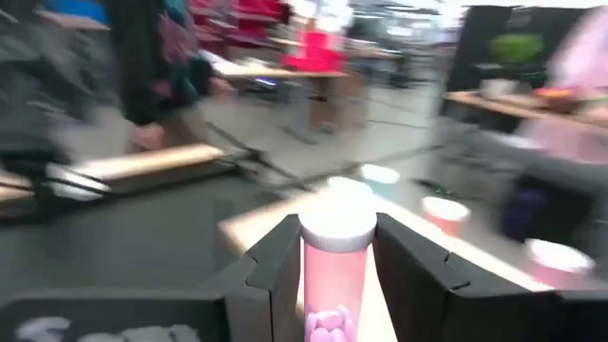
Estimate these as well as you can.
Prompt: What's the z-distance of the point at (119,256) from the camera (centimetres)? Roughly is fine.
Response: 46 centimetres

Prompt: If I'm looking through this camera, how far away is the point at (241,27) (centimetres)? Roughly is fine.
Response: 436 centimetres

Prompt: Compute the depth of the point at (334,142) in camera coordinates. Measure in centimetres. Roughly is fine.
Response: 346 centimetres

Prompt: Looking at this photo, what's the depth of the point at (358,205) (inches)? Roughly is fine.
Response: 4 inches

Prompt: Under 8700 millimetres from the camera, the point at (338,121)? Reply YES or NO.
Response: YES

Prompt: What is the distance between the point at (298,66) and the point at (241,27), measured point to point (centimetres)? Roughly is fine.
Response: 191 centimetres

